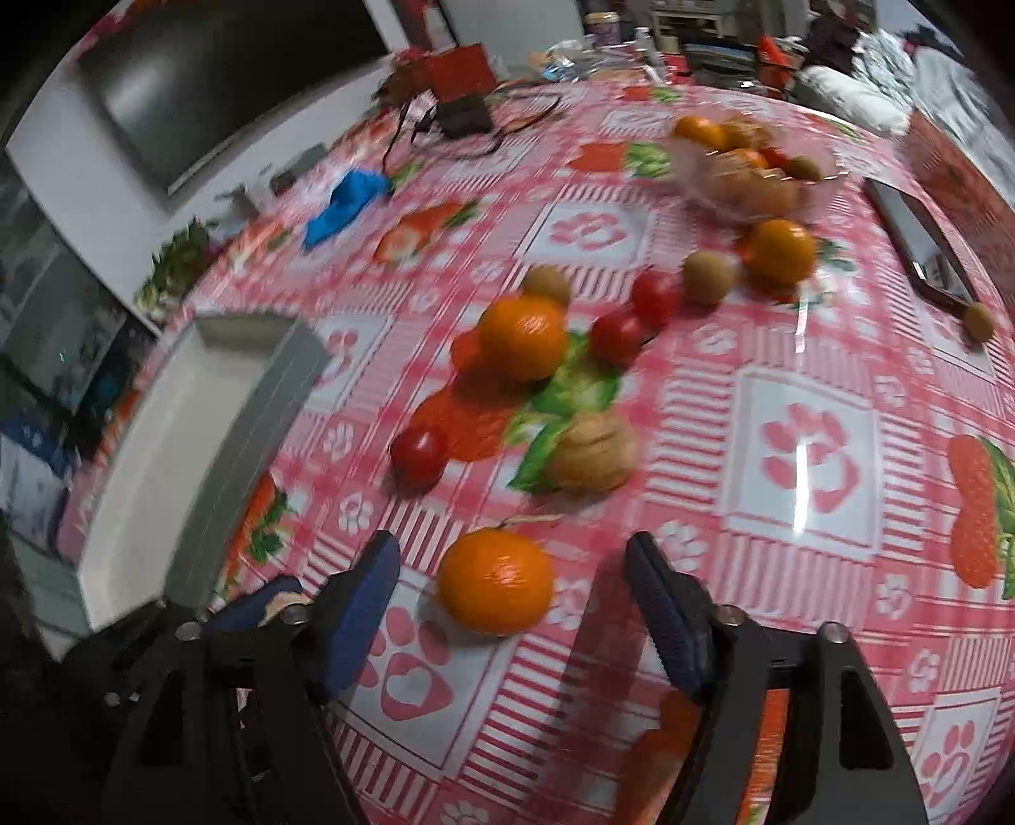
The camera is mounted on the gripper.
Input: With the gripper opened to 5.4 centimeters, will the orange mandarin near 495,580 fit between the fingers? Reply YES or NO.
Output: YES
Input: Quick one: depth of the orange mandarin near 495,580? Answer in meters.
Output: I'd say 0.105 meters.
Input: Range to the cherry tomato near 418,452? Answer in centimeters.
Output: Estimated at 14.6 centimeters.
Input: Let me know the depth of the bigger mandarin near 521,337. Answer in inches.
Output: Approximately 5.7 inches.
